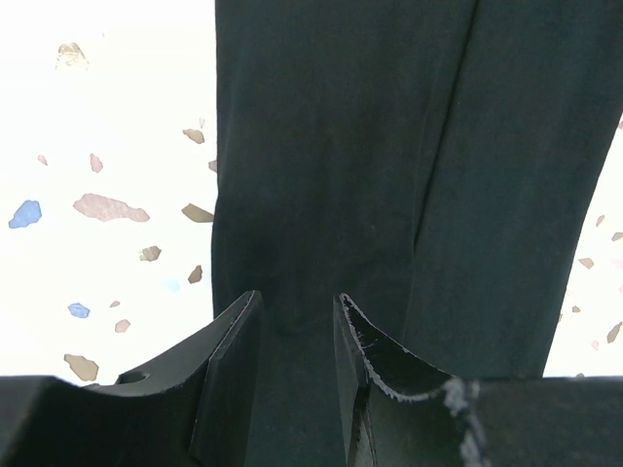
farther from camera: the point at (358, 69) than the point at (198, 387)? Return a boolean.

true

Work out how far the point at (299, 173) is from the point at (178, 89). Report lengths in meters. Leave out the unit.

0.066

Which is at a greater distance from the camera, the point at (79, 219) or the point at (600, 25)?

point at (600, 25)

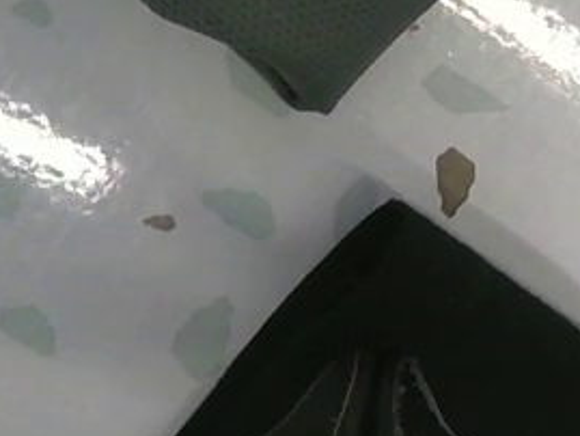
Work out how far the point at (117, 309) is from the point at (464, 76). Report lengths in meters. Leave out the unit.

0.075

